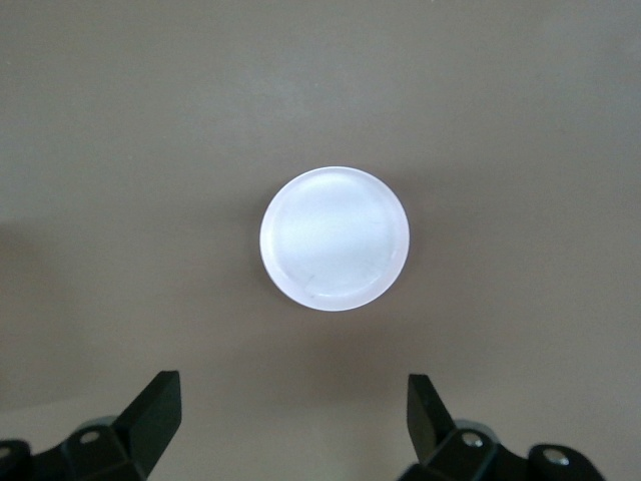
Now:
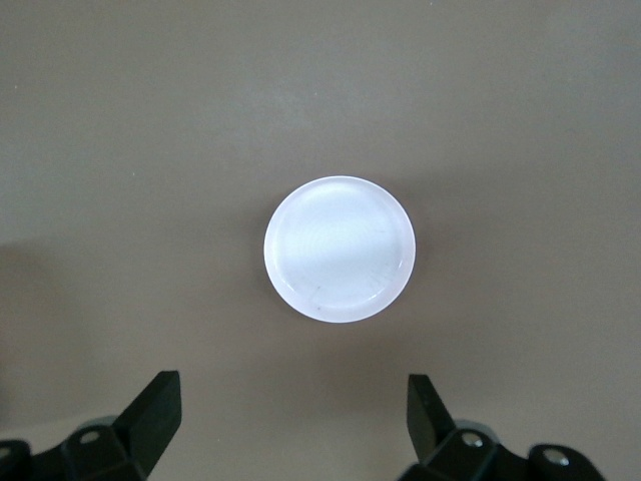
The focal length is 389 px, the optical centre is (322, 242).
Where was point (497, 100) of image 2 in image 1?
[492, 98]
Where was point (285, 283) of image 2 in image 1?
[280, 271]
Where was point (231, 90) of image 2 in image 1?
[232, 77]
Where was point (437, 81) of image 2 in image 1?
[435, 77]
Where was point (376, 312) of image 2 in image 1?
[368, 301]
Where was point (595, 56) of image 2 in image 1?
[587, 59]
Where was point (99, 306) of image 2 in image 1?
[92, 290]
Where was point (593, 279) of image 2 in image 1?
[576, 274]
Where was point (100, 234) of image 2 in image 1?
[94, 218]
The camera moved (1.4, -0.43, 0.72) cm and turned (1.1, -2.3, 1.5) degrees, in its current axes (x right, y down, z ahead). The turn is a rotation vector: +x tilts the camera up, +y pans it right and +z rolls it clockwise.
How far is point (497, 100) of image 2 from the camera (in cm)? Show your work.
In image 1: (492, 98)
Lens distortion: small
With the camera's turn undone = (492, 98) rotated by (-1.1, 2.3, -1.5) degrees = (506, 99)
Parallax in x = 506 - 497 = 9 px, too small to triangulate
Estimated depth ≈ 45.3 cm
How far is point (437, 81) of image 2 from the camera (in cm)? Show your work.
In image 1: (435, 77)
Lens distortion: small
With the camera's turn undone = (435, 77) rotated by (-1.1, 2.3, -1.5) degrees = (447, 81)
Parallax in x = 447 - 437 = 10 px
Pixels from centre = 447 - 322 = 125 px
Depth = (focal length · move right - pixels from centre · move ahead) / parallax = (389 · 1.4 - 125 · 0.72) / 10 = (544.6 - 90) / 10 = 454.6 / 10 = 45.5 cm
